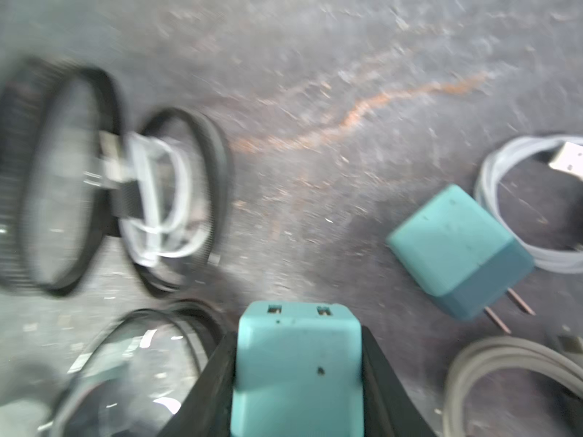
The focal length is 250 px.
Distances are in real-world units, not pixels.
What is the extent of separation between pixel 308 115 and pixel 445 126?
0.084 metres

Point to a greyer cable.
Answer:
(515, 363)

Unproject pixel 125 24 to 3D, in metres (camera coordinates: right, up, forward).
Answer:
(-0.149, 0.163, 0.214)

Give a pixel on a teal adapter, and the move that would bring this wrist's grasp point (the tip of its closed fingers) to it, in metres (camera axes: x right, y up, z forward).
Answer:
(295, 371), offset (0.001, 0.005, -0.021)

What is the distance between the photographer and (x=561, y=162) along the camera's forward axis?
4.72 inches

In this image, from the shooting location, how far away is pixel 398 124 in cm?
15.1

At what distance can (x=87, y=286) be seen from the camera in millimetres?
182

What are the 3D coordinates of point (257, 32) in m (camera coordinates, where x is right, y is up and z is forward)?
(-0.026, 0.133, 0.183)

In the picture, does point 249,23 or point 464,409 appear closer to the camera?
point 464,409

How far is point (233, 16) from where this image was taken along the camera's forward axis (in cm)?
19.0

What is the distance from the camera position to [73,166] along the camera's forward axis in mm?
202

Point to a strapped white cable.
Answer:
[552,260]

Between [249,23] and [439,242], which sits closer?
[439,242]

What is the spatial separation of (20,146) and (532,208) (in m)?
0.228

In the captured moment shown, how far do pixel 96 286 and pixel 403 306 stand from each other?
209 millimetres

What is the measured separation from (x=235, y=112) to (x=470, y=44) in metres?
0.157

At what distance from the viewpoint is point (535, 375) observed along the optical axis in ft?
0.391

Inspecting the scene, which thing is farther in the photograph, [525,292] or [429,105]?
[429,105]

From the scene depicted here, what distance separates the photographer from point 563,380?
11.0cm

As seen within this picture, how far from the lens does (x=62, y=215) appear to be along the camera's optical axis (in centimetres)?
19.7
